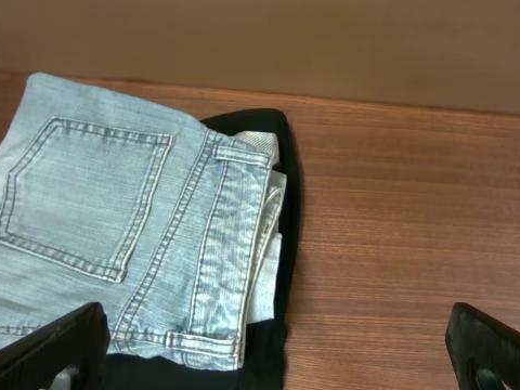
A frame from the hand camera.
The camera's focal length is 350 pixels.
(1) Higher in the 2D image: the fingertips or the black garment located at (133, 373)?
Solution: The fingertips.
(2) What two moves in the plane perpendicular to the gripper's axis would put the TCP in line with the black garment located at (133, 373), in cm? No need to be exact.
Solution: Left 11 centimetres; down 17 centimetres.
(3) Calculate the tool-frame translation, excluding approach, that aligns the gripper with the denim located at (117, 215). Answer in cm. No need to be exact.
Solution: Left 13 centimetres; down 6 centimetres.
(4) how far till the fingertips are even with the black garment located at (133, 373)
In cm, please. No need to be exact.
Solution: 11 centimetres.
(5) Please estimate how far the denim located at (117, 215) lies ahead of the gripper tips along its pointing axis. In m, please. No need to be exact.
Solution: 0.17 metres.
